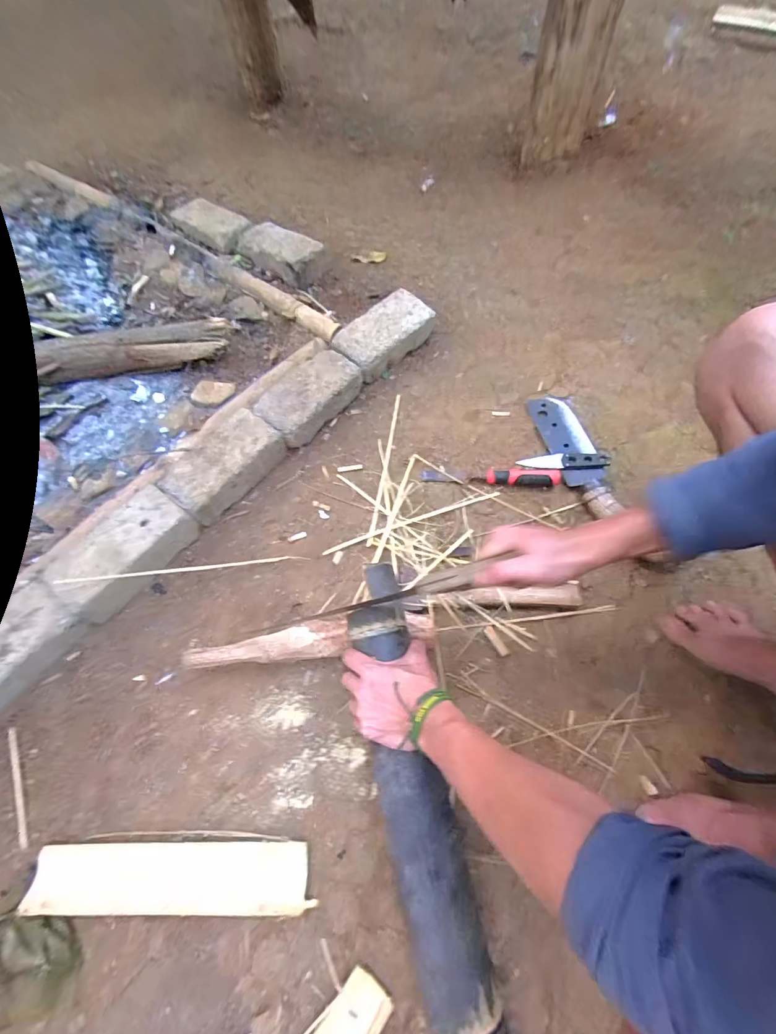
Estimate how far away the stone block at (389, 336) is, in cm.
84.6
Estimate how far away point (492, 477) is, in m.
0.709
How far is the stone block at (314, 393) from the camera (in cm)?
79.0
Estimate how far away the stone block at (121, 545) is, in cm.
65.8
